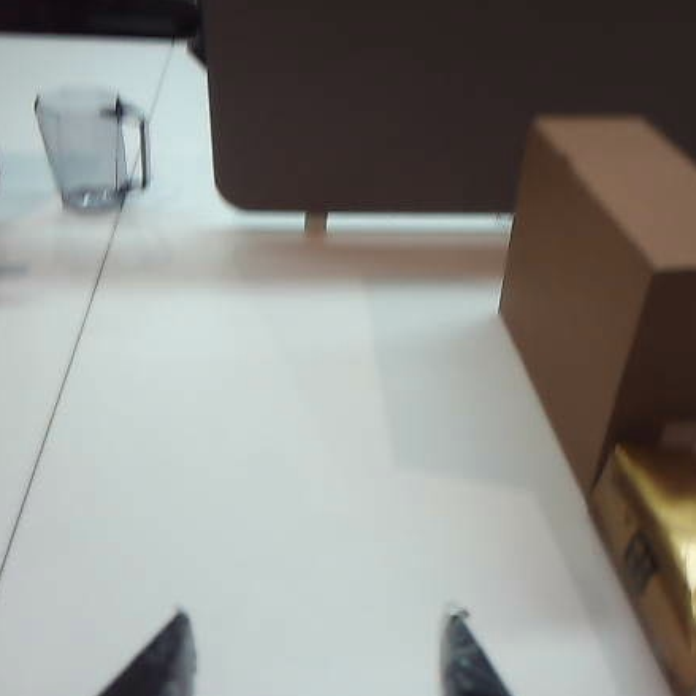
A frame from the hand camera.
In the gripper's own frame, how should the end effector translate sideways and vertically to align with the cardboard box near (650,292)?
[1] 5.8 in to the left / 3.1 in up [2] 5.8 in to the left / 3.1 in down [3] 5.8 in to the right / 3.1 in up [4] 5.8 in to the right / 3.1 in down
[4] 5.8 in to the right / 3.1 in down
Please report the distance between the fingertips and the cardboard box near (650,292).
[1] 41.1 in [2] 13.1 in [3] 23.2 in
[2] 13.1 in
